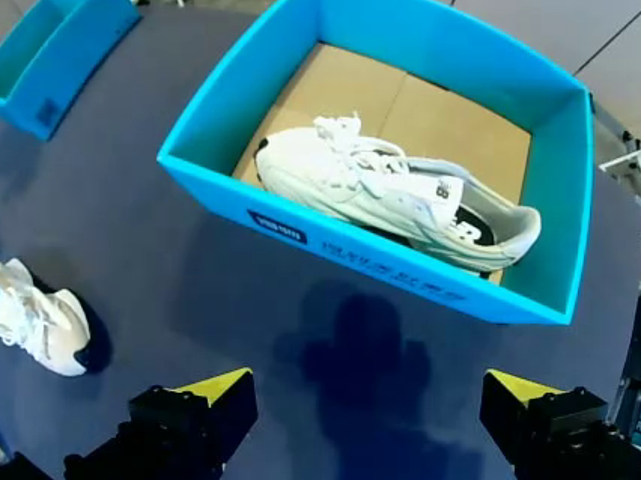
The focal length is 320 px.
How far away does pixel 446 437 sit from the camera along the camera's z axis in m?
0.306

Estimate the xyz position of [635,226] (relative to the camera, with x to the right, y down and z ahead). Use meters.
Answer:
(0.569, -0.039, 0.364)

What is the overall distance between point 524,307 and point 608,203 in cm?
38.5

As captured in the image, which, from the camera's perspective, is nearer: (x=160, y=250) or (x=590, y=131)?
(x=590, y=131)

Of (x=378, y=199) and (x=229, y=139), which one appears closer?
(x=378, y=199)

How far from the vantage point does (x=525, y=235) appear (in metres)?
0.235

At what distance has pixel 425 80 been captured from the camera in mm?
400

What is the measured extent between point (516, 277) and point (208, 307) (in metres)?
0.357

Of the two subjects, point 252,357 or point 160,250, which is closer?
point 252,357

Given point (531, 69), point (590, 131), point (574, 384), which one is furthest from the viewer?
point (574, 384)

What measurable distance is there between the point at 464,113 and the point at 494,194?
0.178 metres

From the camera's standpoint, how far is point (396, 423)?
313 millimetres

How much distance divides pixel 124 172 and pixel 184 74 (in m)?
0.173

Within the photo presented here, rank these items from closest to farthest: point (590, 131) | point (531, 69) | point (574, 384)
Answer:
point (590, 131) → point (531, 69) → point (574, 384)

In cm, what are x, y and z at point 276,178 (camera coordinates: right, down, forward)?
(-4.4, -6.0, 30.5)

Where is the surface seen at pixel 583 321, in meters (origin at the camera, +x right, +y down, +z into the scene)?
(0.377, 0.115, 0.332)

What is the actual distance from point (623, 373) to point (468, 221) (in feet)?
4.417

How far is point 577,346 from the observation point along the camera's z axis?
1.064 feet

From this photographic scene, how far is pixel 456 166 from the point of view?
26.5 cm

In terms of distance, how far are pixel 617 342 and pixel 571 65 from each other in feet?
5.606

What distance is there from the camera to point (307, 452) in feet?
1.004

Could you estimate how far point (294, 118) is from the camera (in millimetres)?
385

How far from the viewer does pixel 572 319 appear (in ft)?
1.094
